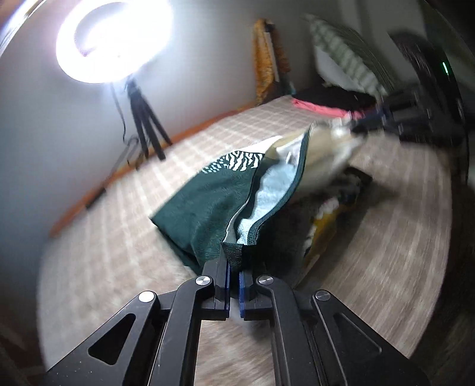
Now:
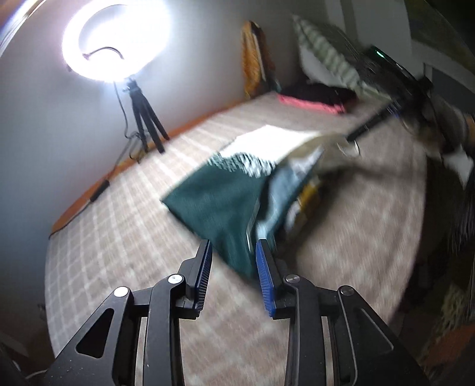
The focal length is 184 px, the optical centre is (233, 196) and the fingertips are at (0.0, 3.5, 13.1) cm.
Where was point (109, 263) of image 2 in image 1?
[95, 284]
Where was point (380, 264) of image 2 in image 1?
[398, 316]
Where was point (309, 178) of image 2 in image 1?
[326, 200]
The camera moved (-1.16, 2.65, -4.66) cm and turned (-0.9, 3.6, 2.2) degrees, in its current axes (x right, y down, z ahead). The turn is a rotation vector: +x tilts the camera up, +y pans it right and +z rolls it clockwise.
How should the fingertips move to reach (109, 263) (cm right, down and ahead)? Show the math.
In image 1: (95, 284)
Lens distortion: too large to triangulate
Depth by eye ≈ 21.6 cm
Right of the camera ≈ -18.7 cm
Down from the camera ≈ 10.1 cm
From the fingertips = (right, down, depth) − fingertips = (-18.7, 10.1, 21.6) − (0.0, 3.5, 13.1) = (-18.7, 6.6, 8.5) cm
Would the fingertips close on that exact spot? no
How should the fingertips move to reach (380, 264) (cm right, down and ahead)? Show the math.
In image 1: (398, 316)
Lens distortion: too large to triangulate
Depth by eye ≈ 14.1 cm
Right of the camera ≈ 16.1 cm
Down from the camera ≈ 7.5 cm
From the fingertips = (right, down, depth) − fingertips = (16.1, 7.5, 14.1) − (0.0, 3.5, 13.1) = (16.1, 4.0, 1.0) cm
Would the fingertips close on that exact spot? no
